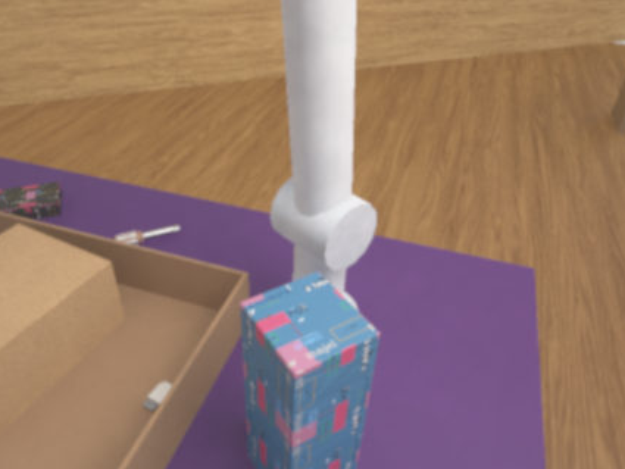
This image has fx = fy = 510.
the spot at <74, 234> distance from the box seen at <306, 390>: 442 mm
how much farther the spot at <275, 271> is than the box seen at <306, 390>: 375 mm
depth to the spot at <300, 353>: 336 mm
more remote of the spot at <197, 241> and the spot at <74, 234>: The spot at <197, 241>
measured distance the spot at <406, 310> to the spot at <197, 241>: 319 mm
